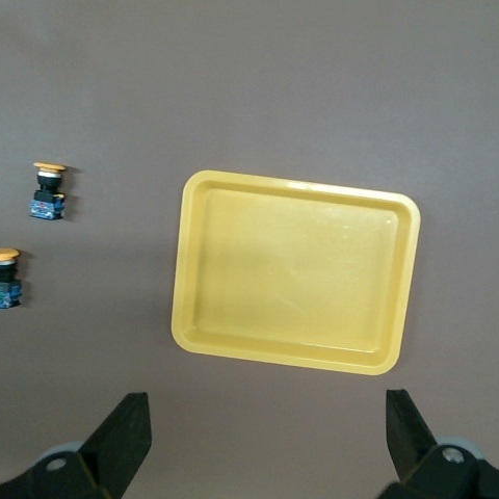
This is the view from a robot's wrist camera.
Suppose you drive the end effector forward by 0.7 meters. Would you still come up short of the yellow tray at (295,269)?
(A) Yes
(B) No
B

Does the end effector need a leftward or rightward shift to align with the yellow tray?
(A) left
(B) right
B

